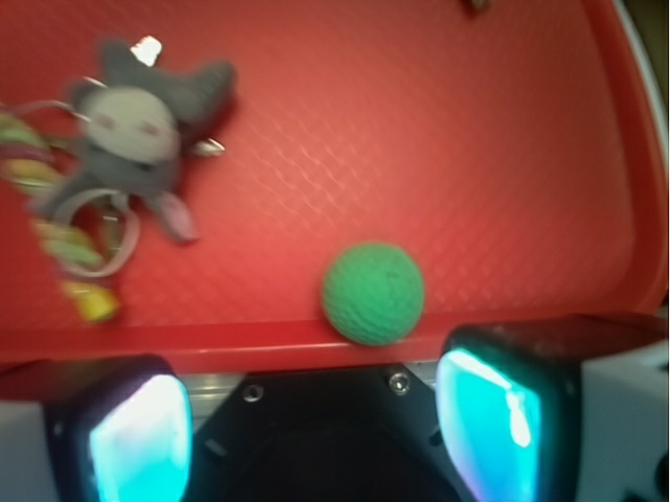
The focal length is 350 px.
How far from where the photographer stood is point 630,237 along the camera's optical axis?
0.579ft

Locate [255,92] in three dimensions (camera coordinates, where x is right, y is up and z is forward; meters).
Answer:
(-0.031, 0.083, 0.172)

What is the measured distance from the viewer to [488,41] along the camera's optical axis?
18.3 cm

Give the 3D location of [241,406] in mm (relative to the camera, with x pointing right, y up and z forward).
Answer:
(-31, -61, 137)

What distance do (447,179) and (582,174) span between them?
79mm

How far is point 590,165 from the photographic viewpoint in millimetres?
179

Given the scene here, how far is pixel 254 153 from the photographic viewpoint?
169 millimetres

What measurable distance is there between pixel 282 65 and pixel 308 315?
127 mm

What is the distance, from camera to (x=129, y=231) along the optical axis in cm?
15.8

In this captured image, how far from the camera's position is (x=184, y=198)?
0.164m

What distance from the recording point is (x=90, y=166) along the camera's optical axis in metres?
0.130

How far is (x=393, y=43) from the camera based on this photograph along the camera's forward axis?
7.05 inches

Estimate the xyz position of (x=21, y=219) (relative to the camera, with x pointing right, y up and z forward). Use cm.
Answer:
(-14.5, 1.8, 15.8)

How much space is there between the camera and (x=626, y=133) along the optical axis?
0.177 metres

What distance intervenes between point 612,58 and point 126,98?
0.834ft

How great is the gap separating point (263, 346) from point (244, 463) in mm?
46

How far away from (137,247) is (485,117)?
0.188 m
